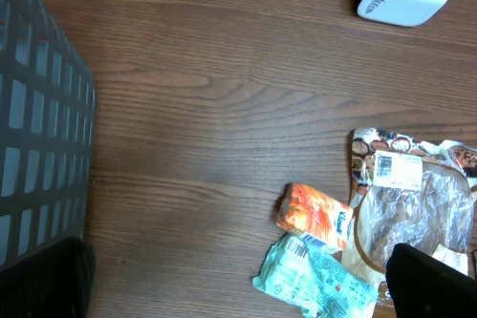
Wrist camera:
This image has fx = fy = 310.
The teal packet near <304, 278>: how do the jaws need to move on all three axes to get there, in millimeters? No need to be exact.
72 mm to the right, 204 mm down, 168 mm forward
